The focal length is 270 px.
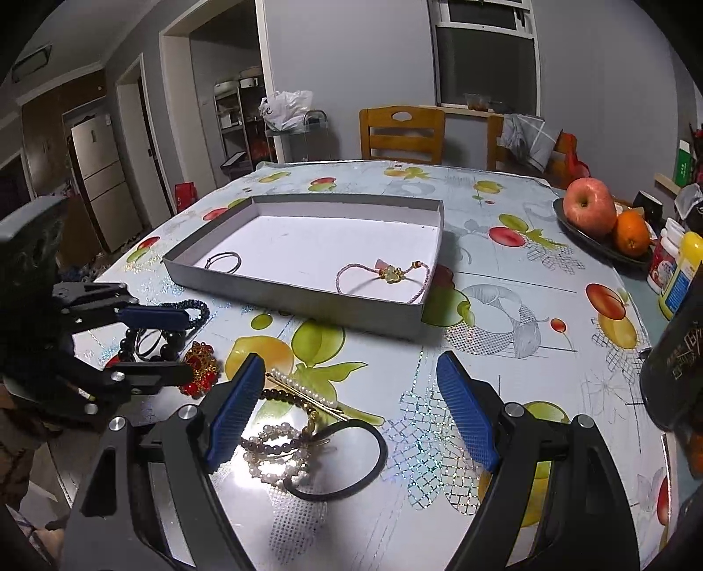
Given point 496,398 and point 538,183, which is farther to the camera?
point 538,183

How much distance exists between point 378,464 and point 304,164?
0.719 m

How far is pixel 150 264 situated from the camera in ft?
1.130

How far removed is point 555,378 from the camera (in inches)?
5.78

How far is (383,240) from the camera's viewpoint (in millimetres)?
310

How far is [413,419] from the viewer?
0.146 metres

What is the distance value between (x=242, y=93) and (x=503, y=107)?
2.200 m

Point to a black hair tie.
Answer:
[351,460]

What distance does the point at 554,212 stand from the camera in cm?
36.4

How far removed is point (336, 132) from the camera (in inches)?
51.38

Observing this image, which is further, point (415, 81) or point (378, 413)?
point (415, 81)

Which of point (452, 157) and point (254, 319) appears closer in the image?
point (254, 319)

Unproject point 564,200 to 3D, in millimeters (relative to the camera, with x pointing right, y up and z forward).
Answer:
(312, 126, 283)

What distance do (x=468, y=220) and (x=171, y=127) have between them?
252.8cm

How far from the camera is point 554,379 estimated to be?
5.77 inches

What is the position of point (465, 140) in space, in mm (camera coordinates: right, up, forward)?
(571, 717, 1085)

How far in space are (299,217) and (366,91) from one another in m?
1.150

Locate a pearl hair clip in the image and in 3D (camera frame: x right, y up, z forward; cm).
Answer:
(303,395), at (-2.9, -6.9, 16.3)

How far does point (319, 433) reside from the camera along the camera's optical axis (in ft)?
0.472
